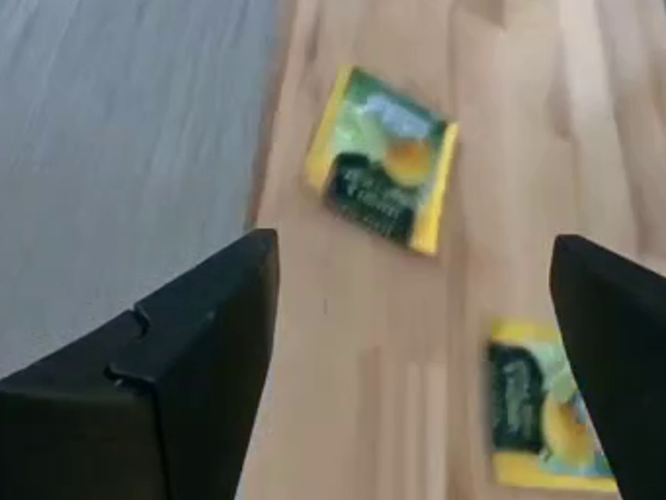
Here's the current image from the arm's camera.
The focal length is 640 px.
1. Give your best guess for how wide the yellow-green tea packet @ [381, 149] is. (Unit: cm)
6.5
